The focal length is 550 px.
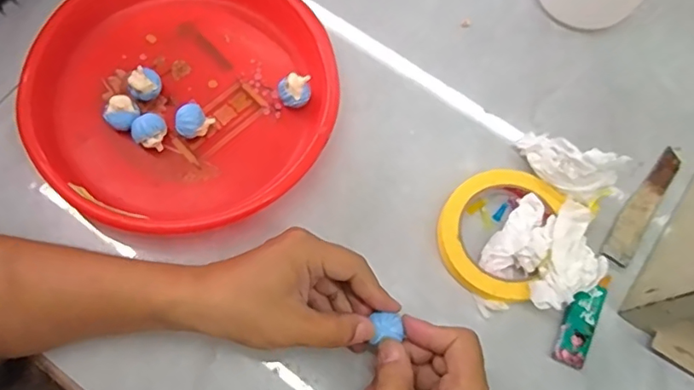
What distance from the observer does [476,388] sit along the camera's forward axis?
0.34m

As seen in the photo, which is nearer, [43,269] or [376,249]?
[43,269]

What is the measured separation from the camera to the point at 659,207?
488 millimetres

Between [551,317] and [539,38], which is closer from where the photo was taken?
[551,317]

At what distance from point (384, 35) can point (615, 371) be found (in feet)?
1.12

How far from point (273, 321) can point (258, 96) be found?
21.7cm

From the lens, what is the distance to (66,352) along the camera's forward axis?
1.292ft

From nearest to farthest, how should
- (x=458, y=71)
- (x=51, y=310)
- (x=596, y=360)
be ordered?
(x=51, y=310)
(x=596, y=360)
(x=458, y=71)

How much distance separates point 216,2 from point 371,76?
0.501 ft

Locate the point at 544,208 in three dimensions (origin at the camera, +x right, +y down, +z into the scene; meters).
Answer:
(0.150, 0.012, 0.447)

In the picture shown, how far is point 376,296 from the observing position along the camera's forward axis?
371mm

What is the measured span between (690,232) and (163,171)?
0.41 meters

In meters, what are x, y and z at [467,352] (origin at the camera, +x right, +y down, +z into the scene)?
(0.075, 0.101, 0.351)

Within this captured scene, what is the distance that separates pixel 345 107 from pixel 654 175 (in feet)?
0.86

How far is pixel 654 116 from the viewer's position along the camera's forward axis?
20.42 inches

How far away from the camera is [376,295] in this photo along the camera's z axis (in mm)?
371

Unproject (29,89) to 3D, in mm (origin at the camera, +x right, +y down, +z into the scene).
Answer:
(-259, -85, 432)

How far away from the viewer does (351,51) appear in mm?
502

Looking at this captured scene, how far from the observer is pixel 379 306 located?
0.37 m

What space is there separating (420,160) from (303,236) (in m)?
0.16

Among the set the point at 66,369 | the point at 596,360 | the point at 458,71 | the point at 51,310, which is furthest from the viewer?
the point at 458,71

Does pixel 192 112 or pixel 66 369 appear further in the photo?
pixel 192 112

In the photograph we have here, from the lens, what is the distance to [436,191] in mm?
471
